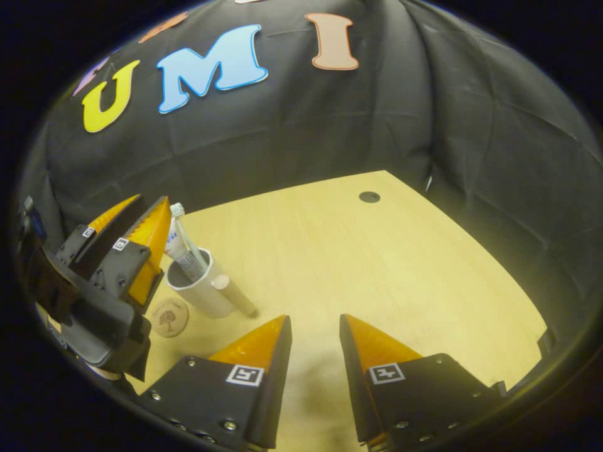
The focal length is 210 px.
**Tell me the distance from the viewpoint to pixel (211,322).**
10.5 in

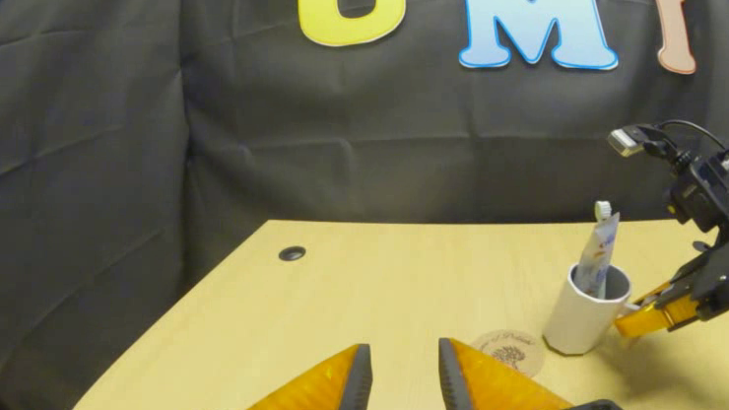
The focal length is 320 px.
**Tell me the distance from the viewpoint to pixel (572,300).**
11.1 in

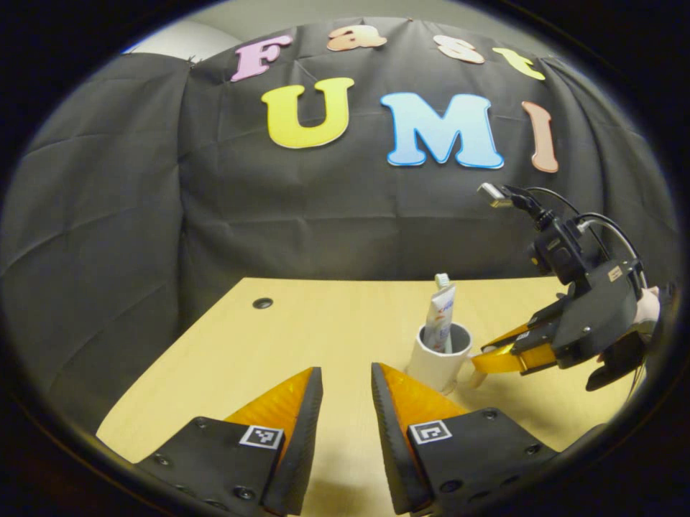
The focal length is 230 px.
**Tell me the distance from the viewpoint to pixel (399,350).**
16.5 in

